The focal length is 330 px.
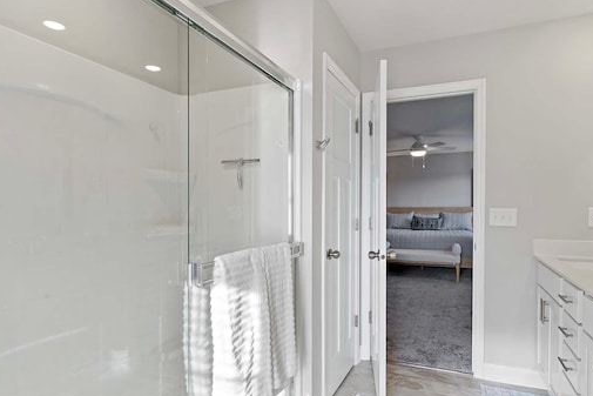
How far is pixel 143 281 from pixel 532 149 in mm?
2467

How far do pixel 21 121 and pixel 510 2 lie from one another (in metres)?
2.53

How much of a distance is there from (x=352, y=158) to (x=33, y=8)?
1.81 meters

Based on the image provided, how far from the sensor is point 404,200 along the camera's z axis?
24.0 ft

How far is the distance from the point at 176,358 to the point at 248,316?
1.79 ft

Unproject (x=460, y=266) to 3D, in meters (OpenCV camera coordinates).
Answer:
(2.83, 1.17, 5.32)

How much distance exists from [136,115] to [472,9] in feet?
6.71

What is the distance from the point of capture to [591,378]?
1.15 m

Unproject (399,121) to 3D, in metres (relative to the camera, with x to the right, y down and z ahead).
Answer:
(1.53, -1.11, 4.71)

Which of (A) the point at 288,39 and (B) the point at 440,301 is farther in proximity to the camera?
(B) the point at 440,301

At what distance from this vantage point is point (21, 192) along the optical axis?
4.55 feet

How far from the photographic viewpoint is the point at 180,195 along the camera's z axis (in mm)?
1775

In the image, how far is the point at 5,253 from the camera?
1.34 m

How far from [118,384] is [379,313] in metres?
1.34

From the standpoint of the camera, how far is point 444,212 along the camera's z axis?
685 cm

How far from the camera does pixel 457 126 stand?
4.94 meters

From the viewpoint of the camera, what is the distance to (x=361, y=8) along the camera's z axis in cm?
203

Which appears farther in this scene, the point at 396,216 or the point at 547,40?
the point at 396,216

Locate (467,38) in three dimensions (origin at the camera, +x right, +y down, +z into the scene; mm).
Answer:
(1214, -1122, 2247)

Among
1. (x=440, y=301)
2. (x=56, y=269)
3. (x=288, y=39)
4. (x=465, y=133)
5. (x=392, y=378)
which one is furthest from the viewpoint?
(x=465, y=133)

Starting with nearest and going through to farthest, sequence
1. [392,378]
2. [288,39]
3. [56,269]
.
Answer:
[56,269] < [288,39] < [392,378]

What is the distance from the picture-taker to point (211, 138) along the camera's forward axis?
169 centimetres

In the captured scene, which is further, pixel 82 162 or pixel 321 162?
pixel 321 162
